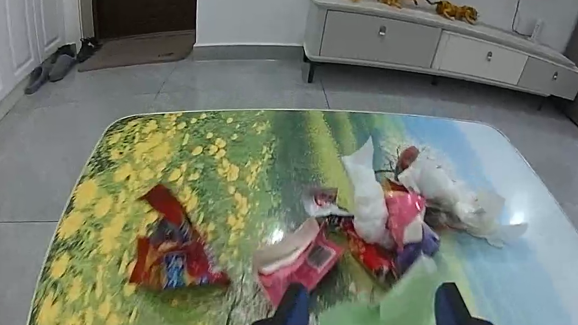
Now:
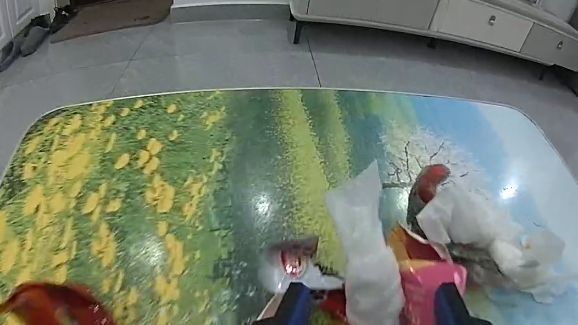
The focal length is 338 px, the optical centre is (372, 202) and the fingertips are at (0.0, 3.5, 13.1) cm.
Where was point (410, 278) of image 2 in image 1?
[391, 200]
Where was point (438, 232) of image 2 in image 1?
[410, 184]
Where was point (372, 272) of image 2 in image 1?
[367, 192]
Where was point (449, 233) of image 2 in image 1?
[419, 187]
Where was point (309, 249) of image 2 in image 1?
[331, 197]
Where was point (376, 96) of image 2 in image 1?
[377, 116]
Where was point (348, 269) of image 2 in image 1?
[354, 194]
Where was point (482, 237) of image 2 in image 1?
[444, 196]
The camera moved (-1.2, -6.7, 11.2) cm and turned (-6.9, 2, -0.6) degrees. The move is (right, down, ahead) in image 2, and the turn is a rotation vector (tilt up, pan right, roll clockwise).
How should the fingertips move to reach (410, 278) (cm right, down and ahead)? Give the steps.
Same point in image 1: (391, 200)
Lens distortion: small
Corrected for the turn = (391, 200) rotated by (6.9, -2, 0.6) degrees = (380, 159)
Shift in y = 159 − 278 = -119 px
Pixels from centre = 159 − 202 = -43 px
Depth = (focal length × move down − pixels from centre × move ahead) ÷ shift = (338 × (-6.7) − (-43) × 11.2) ÷ (-119) = (-2264.6 − (-481.6)) ÷ (-119) = -1783 ÷ (-119) = 15.0 cm
Right of the camera = (x − centre x) × depth ÷ focal length = (410 − 372) × 15.0 ÷ 338 = 1.7 cm
Down from the camera = (y − centre y) × depth ÷ focal length = (278 − 202) × 15.0 ÷ 338 = 3.4 cm
Offset = (right, down, depth) − fingertips = (1.7, 3.4, 15.0) − (0.0, 3.5, 13.1) = (1.7, -0.1, 1.9) cm
Is that point where the fingertips would close? no
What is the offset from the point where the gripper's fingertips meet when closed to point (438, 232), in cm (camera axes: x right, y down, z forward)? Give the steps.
Same point in image 1: (410, 184)
Lens distortion: small
Corrected for the turn = (410, 184) rotated by (6.9, -2, 0.6) degrees = (399, 143)
Shift in y = 143 − 232 = -89 px
Pixels from centre = 143 − 202 = -59 px
Depth = (focal length × move down − pixels from centre × move ahead) ÷ shift = (338 × (-6.7) − (-59) × 11.2) ÷ (-89) = (-2264.6 − (-660.8)) ÷ (-89) = -1603.8 ÷ (-89) = 18.0 cm
Right of the camera = (x − centre x) × depth ÷ focal length = (438 − 372) × 18.0 ÷ 338 = 3.5 cm
Down from the camera = (y − centre y) × depth ÷ focal length = (232 − 202) × 18.0 ÷ 338 = 1.6 cm
Offset = (right, down, depth) − fingertips = (3.5, 1.6, 18.0) − (0.0, 3.5, 13.1) = (3.5, -1.9, 4.9) cm
Is that point where the fingertips would close? no
